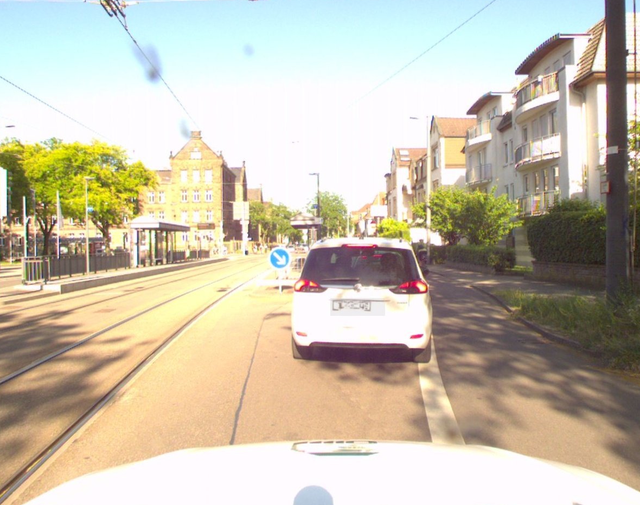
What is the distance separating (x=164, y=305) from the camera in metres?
14.0

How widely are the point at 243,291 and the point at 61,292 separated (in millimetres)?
6234

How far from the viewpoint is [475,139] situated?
36180 mm

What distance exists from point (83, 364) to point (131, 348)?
111 centimetres

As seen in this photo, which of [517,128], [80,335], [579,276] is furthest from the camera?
[517,128]

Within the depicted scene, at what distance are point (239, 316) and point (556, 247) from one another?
11.1m

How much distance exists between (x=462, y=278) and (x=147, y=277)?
49.4ft

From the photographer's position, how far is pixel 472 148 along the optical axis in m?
38.4

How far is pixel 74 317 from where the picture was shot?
38.7ft

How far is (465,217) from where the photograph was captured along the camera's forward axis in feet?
97.8

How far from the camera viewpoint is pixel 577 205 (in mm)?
18612

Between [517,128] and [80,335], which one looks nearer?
[80,335]

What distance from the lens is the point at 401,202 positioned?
6665cm

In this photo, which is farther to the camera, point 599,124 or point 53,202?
point 53,202

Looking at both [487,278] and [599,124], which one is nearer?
[487,278]

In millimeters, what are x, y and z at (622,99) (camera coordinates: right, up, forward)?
(4951, 2457, 8445)

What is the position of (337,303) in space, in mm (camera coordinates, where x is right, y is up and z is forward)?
(222, -606, 6412)

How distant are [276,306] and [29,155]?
5453cm

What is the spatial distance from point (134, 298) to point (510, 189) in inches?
992

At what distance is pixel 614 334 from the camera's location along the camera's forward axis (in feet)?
22.7

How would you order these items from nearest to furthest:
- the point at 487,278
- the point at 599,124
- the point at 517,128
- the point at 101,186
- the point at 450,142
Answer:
the point at 487,278 → the point at 599,124 → the point at 517,128 → the point at 450,142 → the point at 101,186

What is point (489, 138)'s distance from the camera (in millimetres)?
34898

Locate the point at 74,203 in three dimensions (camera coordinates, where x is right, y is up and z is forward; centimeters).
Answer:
(-2352, 469, 5069)
